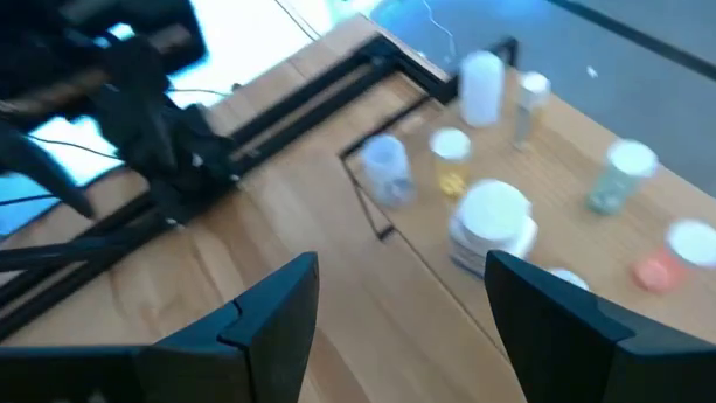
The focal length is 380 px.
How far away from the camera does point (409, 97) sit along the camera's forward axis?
0.589 meters

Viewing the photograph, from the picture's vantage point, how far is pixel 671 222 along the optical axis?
27.4 cm

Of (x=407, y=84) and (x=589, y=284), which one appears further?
(x=407, y=84)

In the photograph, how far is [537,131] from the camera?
13.15 inches

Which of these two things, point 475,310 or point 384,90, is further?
point 384,90

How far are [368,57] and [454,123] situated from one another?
31.4 cm

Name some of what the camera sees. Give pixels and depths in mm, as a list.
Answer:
- shelf (575, 131): 325 mm

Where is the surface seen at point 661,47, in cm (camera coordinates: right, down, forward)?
(131.0, -66.6, 156.7)

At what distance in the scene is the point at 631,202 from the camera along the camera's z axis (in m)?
0.285

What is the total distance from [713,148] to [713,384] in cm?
177.4

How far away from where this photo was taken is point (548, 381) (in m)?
0.075

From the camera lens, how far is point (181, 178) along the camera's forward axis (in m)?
0.535

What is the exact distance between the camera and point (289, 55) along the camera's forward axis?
700 mm

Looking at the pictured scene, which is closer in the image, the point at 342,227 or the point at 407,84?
the point at 342,227

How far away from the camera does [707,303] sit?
0.243 m

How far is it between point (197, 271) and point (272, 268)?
0.109 meters

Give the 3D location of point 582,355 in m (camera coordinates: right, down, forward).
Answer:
(0.039, 0.027, 0.064)

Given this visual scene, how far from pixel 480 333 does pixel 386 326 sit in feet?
0.341
